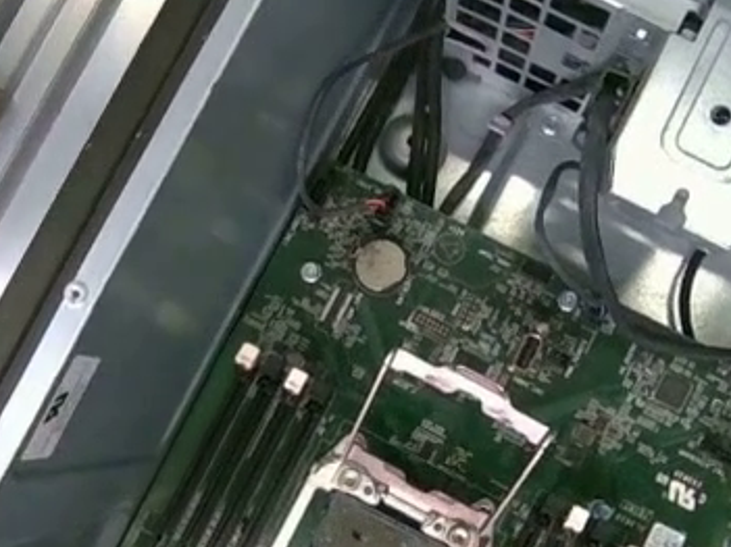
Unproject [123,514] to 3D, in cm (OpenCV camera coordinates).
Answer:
(-9.2, 9.2, 31.0)

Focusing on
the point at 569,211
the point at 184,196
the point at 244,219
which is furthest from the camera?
the point at 569,211

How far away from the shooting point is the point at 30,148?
367 millimetres

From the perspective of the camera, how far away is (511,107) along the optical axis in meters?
0.34

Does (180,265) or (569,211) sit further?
(569,211)

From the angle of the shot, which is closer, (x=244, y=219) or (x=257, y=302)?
(x=244, y=219)

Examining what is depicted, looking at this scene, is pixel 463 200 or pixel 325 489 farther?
pixel 463 200

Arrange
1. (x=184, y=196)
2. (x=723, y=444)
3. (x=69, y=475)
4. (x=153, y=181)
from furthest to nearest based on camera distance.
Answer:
(x=723, y=444), (x=69, y=475), (x=184, y=196), (x=153, y=181)

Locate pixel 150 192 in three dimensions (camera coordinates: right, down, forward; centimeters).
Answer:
(-4.6, -1.7, 18.1)

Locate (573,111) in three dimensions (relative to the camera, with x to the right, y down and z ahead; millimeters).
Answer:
(84, -65, 337)

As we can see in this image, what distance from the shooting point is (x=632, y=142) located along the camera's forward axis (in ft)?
0.80

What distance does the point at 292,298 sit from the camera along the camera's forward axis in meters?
0.33

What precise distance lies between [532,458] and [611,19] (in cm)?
15.7

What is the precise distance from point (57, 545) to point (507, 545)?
0.523 feet

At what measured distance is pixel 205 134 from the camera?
7.83 inches

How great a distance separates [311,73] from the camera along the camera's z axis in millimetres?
276

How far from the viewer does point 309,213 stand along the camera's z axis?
1.085 feet

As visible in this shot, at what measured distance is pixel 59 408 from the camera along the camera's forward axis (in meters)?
0.21

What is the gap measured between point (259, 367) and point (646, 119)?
160 mm

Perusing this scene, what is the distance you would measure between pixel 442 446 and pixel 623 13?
0.16m

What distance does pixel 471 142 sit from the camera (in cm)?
35.0

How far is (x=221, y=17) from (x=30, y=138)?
8.44 inches
